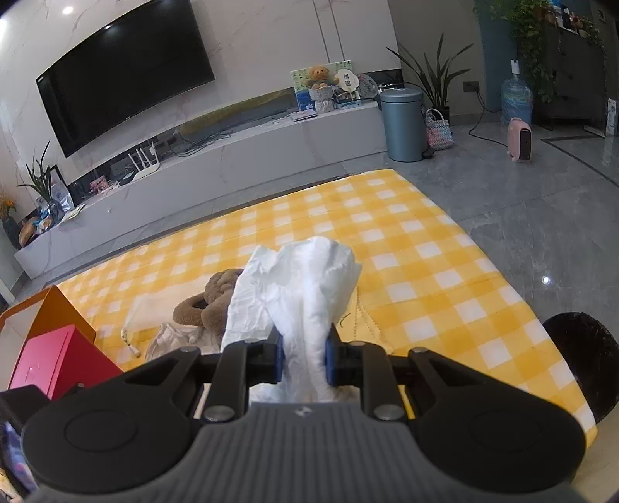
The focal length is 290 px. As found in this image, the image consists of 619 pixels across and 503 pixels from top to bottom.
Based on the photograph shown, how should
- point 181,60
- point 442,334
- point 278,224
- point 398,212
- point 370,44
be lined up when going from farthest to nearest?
point 370,44 > point 181,60 > point 278,224 > point 398,212 > point 442,334

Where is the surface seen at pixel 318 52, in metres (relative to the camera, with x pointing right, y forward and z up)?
(0.062, 1.400, 1.247)

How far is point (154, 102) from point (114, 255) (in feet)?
3.110

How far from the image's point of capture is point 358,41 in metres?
1.375

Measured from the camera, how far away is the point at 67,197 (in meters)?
1.524

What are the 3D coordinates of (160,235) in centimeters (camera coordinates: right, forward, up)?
(-83.6, 147.5, 13.4)

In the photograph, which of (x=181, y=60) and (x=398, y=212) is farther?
(x=181, y=60)

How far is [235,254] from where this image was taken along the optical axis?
442 millimetres

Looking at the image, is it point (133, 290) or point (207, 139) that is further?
point (207, 139)

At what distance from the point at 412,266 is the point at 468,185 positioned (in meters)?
1.096

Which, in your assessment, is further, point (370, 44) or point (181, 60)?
point (370, 44)

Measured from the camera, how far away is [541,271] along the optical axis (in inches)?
27.78

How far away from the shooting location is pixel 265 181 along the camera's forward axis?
1633mm

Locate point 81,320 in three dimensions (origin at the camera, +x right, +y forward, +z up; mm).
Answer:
(-365, 346, -100)

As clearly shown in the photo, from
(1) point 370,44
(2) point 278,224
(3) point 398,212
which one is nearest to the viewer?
(3) point 398,212

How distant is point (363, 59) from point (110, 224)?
1.958 m

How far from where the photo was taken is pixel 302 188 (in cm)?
147.4

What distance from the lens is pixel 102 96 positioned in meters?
1.193

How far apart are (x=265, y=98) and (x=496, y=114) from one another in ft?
5.893

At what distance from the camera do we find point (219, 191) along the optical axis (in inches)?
63.65

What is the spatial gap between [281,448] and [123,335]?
0.395 m

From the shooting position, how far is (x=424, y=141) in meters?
1.406

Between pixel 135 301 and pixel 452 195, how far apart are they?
122.4cm
